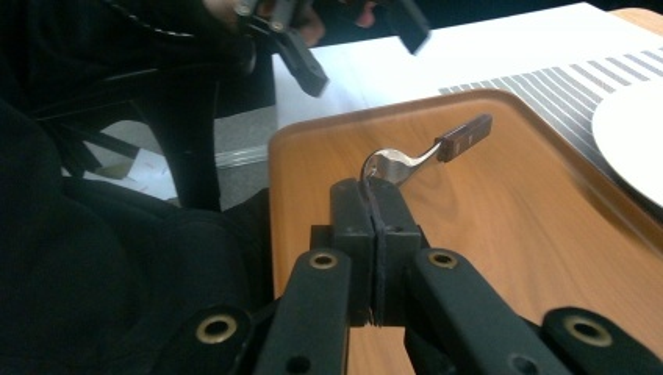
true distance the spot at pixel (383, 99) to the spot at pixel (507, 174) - 17.1 cm.
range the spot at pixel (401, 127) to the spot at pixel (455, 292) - 31.1 cm.
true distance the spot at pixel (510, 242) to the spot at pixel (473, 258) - 3.1 cm.
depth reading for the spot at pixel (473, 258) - 23.9 cm.
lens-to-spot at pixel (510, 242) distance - 24.4 cm.
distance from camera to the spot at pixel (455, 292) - 6.2 cm.
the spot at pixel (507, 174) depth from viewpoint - 29.1 cm.
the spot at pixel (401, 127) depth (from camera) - 35.7 cm.
